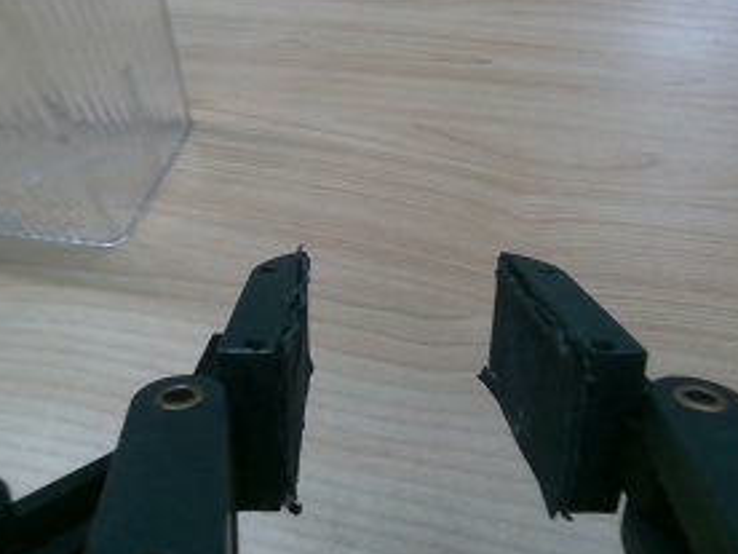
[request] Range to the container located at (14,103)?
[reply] About 166 millimeters.
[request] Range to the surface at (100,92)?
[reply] About 183 millimeters.
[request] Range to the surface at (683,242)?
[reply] About 207 millimeters.
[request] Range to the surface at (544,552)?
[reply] About 146 millimeters.
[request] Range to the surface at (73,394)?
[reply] About 176 millimeters.
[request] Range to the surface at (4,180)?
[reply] About 193 millimeters.
